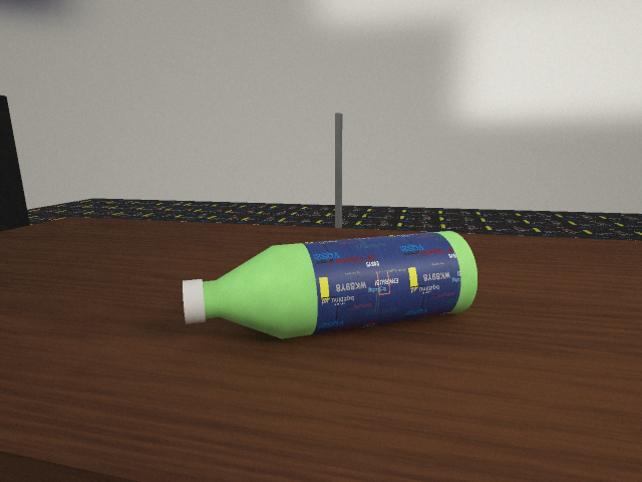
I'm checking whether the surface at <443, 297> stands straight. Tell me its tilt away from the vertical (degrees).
13

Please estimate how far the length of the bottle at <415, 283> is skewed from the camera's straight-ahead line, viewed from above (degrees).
73

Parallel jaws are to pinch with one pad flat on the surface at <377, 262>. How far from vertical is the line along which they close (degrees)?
48

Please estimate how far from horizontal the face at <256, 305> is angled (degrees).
88

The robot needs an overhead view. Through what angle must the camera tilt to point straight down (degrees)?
76

